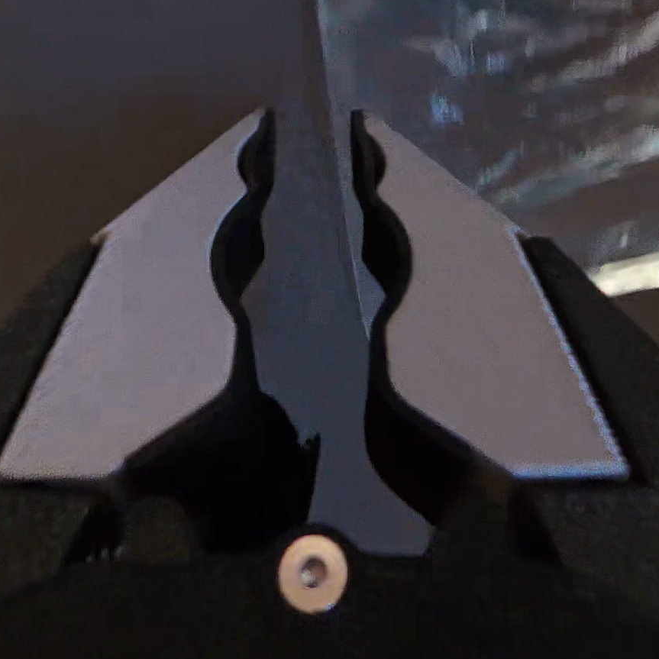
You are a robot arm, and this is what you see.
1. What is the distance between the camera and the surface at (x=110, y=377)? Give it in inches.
About 3.0 inches
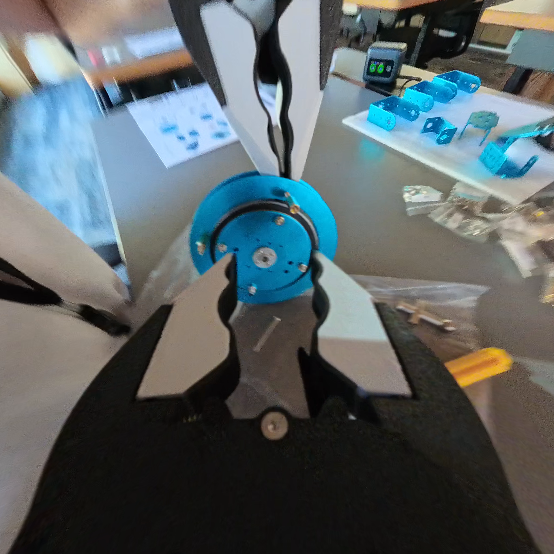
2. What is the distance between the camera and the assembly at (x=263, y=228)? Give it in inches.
About 6.7 inches
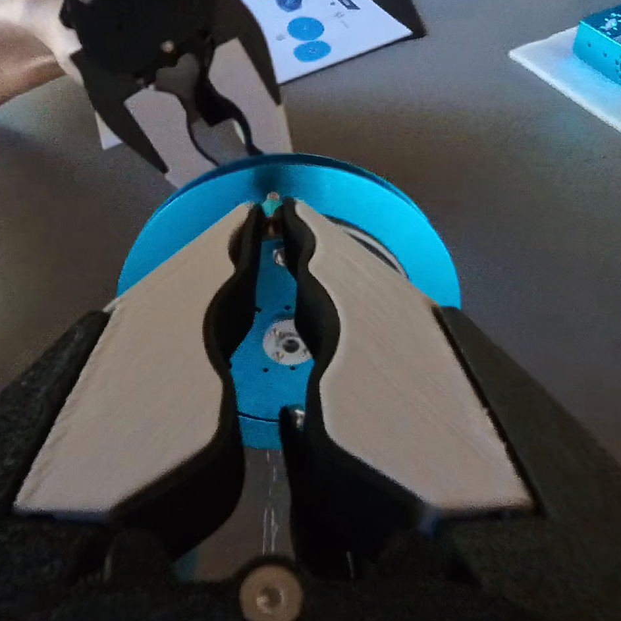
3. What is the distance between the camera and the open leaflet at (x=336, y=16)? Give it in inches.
About 19.2 inches
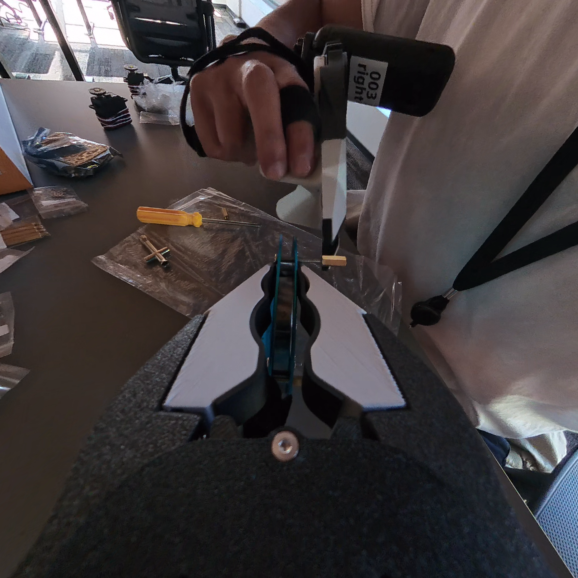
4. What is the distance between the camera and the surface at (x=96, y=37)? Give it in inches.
About 104.5 inches
